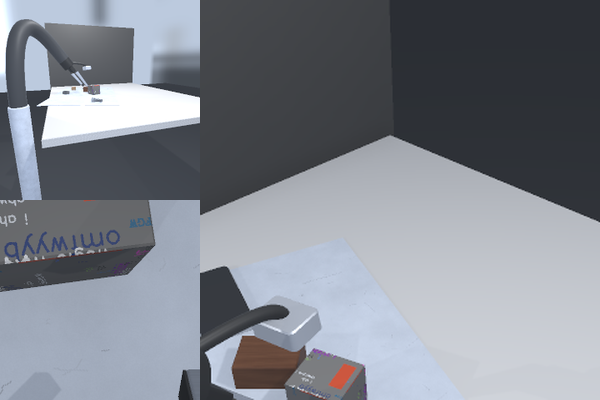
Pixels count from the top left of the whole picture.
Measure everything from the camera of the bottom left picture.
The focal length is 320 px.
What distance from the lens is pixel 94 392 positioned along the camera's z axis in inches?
6.48

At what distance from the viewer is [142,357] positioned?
0.168 meters

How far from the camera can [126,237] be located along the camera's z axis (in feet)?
0.354

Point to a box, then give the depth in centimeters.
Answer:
[44, 211], 10.7 centimeters

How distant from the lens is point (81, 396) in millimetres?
164
